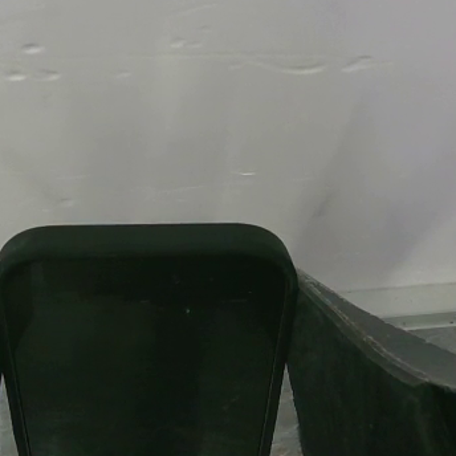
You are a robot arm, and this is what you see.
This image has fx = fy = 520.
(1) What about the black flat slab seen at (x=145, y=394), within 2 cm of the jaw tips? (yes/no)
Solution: no
